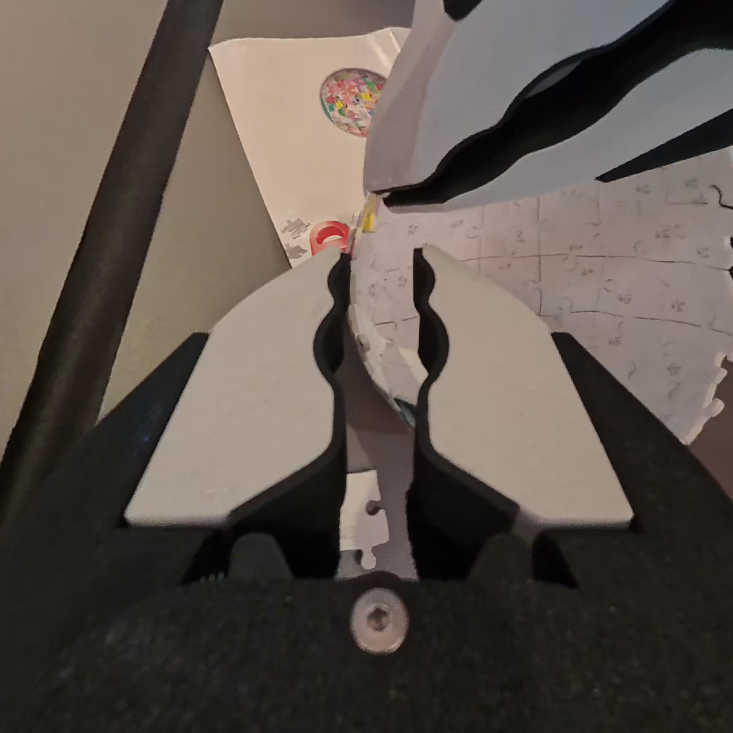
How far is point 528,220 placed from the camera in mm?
195

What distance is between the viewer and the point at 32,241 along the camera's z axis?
0.593ft

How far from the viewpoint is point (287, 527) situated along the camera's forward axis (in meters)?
0.075

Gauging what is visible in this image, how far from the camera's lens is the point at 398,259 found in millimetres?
192

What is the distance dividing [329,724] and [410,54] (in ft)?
0.361

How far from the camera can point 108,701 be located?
0.165 ft

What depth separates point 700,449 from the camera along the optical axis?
0.263m

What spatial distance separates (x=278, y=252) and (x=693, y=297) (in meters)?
0.165

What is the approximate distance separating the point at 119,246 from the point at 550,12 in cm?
17.5

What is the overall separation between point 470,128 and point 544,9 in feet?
0.092

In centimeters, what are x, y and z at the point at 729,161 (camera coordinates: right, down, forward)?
(11.4, -6.4, 13.6)

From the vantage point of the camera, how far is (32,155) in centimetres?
18.5

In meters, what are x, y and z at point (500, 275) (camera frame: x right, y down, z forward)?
(0.060, -0.042, 0.208)

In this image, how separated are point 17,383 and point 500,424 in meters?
0.171

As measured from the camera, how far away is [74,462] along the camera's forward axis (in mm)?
75

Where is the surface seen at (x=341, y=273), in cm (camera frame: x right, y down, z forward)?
(-0.6, -2.4, 11.8)

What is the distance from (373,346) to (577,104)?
101 millimetres

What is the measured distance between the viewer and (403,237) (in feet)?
0.633
